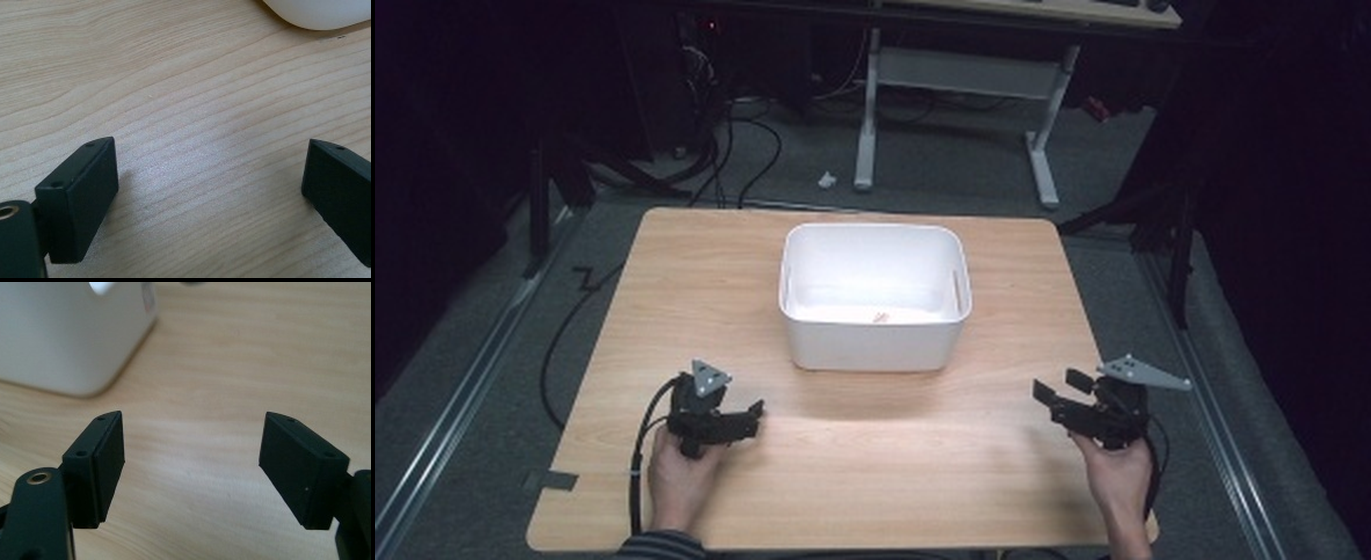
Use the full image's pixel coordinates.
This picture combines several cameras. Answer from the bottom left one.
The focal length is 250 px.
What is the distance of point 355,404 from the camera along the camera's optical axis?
215mm

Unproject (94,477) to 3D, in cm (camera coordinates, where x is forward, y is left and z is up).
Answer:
(7.1, 2.6, -1.6)

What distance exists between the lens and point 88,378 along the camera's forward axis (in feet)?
0.728

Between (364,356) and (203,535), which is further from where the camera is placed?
(364,356)

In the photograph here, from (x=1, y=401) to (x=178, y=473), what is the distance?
20.9 centimetres

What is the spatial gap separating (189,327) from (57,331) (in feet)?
0.531

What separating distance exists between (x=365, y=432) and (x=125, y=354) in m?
0.220

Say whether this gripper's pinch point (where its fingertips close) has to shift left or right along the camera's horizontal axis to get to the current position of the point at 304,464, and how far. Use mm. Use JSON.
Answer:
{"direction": "right", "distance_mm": 33}

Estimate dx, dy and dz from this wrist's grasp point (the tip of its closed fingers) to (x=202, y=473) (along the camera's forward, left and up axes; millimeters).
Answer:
(77, -10, -33)

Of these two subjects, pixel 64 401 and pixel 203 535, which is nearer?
pixel 203 535

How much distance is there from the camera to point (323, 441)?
0.263ft

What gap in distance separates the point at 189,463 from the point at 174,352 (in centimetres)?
13.6

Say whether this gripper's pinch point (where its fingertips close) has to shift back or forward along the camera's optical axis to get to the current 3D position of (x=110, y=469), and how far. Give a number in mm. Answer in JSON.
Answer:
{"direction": "back", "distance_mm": 30}

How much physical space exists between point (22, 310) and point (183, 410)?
144 millimetres

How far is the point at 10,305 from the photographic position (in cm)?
17.0

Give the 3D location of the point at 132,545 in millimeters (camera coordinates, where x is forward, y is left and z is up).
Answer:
(164, 35, -82)

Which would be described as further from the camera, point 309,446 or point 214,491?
point 214,491

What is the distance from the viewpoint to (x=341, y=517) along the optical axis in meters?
0.071

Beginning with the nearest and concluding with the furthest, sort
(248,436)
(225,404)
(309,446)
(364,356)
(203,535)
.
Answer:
1. (309,446)
2. (203,535)
3. (248,436)
4. (225,404)
5. (364,356)

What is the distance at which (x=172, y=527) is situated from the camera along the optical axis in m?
0.169

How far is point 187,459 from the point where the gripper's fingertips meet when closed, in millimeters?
89

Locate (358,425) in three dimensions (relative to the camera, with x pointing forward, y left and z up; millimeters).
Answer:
(204, -136, -3)

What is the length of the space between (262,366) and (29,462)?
0.232m

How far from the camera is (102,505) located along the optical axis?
7.3cm

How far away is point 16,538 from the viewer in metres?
0.047

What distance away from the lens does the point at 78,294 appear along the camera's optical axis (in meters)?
0.176

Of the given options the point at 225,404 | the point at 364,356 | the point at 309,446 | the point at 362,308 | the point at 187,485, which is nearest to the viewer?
the point at 309,446
